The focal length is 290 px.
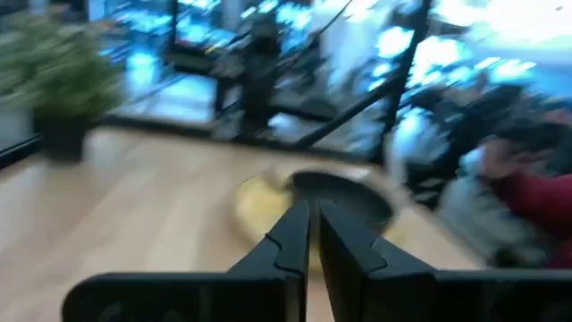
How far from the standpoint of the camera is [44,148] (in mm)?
452

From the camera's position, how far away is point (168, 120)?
73.8cm

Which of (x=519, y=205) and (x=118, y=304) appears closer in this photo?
(x=118, y=304)

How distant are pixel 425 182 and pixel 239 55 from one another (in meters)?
0.60

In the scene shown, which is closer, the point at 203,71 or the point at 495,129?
the point at 495,129

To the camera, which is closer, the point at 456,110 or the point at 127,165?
the point at 127,165

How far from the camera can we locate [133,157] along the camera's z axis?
544mm

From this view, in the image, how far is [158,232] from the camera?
365 millimetres

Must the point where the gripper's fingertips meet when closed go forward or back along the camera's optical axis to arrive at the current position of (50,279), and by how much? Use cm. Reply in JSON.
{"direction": "forward", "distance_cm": 16.2}

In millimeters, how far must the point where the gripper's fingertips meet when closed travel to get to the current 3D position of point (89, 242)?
326

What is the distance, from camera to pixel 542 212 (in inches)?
28.05

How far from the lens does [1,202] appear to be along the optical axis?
0.36 meters

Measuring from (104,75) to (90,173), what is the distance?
157 millimetres

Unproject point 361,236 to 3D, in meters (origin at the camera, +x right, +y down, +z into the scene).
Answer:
(0.019, 0.019, 0.074)

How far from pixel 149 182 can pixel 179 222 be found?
123 mm

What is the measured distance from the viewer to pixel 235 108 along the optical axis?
708 mm

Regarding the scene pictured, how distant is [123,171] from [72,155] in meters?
0.08

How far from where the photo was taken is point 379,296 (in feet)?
0.17

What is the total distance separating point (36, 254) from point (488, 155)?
0.88 metres

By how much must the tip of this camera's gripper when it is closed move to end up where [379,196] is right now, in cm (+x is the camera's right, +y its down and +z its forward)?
(11.5, 2.6, 29.0)

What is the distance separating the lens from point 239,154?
2.210 feet

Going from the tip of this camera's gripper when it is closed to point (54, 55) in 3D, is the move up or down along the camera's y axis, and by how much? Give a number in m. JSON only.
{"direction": "up", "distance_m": 0.163}

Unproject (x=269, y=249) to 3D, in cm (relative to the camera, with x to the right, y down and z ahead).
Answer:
(-0.4, 2.0, 6.7)

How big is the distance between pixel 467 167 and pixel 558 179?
19.4 centimetres

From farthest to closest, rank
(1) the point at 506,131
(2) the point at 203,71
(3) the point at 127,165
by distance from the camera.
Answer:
1. (2) the point at 203,71
2. (1) the point at 506,131
3. (3) the point at 127,165

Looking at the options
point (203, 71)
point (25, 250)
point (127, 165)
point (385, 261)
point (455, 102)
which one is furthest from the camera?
point (203, 71)

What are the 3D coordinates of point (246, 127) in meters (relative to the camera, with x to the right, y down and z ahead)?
(-0.106, -0.092, 0.727)
